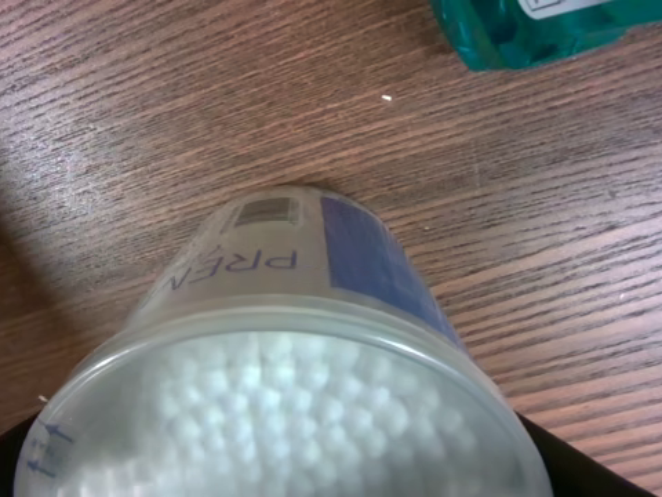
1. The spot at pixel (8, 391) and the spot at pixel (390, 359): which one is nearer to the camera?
The spot at pixel (390, 359), by the look of it.
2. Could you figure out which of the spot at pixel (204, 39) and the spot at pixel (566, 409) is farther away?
The more distant is the spot at pixel (566, 409).
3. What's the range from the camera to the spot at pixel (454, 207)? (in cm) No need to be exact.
Maybe 13 cm.
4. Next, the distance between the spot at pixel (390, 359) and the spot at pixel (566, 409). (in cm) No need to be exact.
It's about 13 cm.
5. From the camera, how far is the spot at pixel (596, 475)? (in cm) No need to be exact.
It's 6 cm away.
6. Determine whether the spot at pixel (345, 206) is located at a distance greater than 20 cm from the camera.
no
